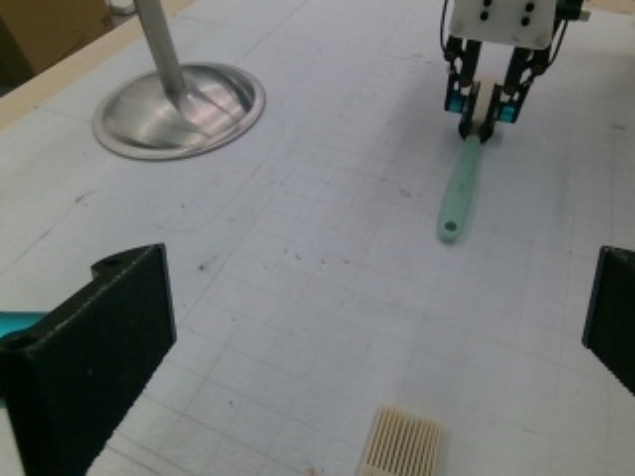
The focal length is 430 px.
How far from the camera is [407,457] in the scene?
190 millimetres

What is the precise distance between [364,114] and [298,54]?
12.4 cm

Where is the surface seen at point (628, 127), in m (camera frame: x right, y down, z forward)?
(0.257, -0.091, 0.343)

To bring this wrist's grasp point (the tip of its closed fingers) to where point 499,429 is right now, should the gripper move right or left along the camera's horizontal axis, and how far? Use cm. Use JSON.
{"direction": "right", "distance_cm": 7.1}

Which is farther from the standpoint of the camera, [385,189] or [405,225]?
[385,189]

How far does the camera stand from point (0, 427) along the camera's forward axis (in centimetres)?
21.4

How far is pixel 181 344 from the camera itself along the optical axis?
0.237 meters

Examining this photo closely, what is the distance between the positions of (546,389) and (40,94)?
47.6 centimetres

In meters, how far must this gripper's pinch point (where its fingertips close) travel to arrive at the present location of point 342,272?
0.150

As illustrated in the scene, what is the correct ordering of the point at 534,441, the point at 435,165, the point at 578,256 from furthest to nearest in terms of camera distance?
the point at 435,165, the point at 578,256, the point at 534,441

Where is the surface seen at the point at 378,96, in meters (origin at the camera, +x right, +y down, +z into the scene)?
(0.055, -0.128, 0.385)

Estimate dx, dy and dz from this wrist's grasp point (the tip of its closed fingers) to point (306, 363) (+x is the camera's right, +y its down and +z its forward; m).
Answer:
(-0.020, 0.059, 0.113)

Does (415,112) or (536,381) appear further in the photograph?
(415,112)

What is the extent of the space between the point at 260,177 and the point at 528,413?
22.7cm

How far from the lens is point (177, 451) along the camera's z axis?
20.2 centimetres

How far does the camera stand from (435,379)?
0.216m

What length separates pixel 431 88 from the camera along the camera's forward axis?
391 mm

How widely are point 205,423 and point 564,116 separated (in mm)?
359

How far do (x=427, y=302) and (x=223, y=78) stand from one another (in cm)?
28.8

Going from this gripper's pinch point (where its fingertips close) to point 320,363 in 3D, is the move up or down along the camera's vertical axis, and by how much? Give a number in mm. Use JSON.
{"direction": "down", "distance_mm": 59}

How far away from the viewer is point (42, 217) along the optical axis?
1.000 ft

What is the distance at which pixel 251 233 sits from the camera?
0.286m

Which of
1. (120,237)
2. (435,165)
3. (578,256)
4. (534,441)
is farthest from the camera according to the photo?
(435,165)

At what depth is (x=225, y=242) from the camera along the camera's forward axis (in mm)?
282

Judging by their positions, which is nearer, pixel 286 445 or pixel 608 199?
pixel 286 445

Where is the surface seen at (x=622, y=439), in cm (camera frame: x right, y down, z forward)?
(14.2, 9.4, 19.3)

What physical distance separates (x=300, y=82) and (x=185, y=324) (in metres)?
0.258
